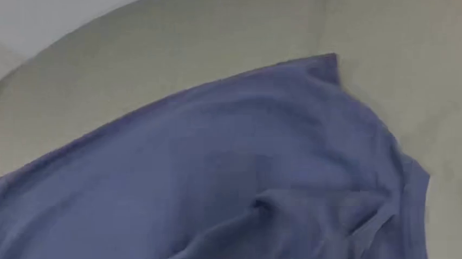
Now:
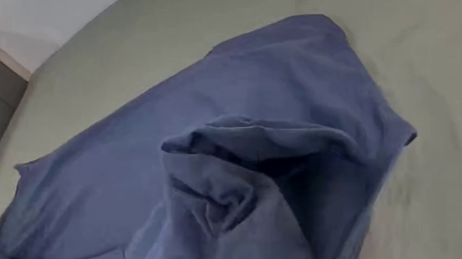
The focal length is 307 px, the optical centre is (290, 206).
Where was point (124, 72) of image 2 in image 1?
[92, 106]
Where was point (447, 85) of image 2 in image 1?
out of view
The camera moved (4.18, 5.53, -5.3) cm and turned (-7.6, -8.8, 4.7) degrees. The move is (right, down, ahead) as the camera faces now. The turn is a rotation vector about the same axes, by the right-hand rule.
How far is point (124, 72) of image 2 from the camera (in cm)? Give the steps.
In image 1: (92, 106)
Lens distortion: too large to triangulate
Depth by eye ≈ 45.5 cm
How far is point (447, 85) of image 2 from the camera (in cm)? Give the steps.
In image 1: out of view, so can't triangulate
Depth by eye ≈ 24.0 cm
